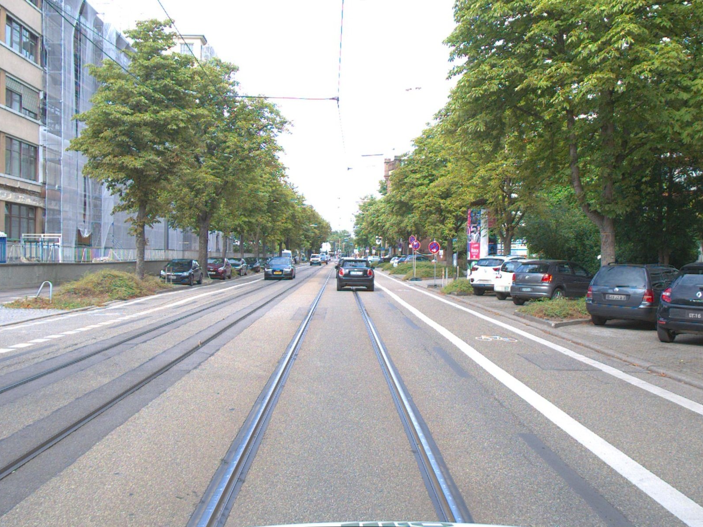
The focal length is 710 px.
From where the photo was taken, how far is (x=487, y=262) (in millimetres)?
29836

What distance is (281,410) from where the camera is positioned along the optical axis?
700cm

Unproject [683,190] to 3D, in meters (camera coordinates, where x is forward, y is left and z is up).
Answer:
(26.86, -12.63, 2.64)

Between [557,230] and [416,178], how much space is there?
44.1 feet

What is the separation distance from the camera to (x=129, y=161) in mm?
28380

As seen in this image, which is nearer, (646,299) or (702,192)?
(646,299)

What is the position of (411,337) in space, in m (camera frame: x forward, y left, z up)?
(13.55, -1.16, -1.35)

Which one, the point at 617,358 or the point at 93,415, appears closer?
the point at 93,415

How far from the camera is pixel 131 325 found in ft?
52.1

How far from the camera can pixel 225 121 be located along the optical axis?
43.4 m

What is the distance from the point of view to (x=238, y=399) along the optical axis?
745 centimetres

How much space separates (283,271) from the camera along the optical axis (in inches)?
1846

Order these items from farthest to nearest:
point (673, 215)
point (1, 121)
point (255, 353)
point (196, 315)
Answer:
1. point (1, 121)
2. point (673, 215)
3. point (196, 315)
4. point (255, 353)

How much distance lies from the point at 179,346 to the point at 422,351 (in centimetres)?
405

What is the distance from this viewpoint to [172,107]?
31.2m

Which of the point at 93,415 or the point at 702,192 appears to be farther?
the point at 702,192

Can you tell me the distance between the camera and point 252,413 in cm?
688

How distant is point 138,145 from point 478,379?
81.1 ft

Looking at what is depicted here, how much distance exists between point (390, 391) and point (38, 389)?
4011 mm

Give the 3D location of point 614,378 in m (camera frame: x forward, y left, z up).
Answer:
(9.34, -3.48, -1.45)

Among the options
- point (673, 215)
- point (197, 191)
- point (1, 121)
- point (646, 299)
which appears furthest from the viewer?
point (1, 121)

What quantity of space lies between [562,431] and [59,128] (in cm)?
5202

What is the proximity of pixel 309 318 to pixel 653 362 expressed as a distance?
901 cm
